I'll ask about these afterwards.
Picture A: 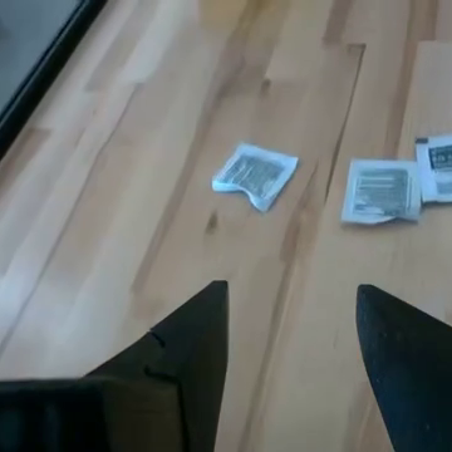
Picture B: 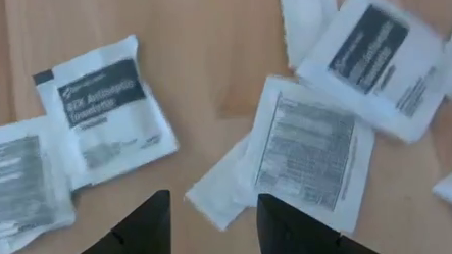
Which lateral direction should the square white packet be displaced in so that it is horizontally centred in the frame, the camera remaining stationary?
right
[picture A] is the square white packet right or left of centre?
right
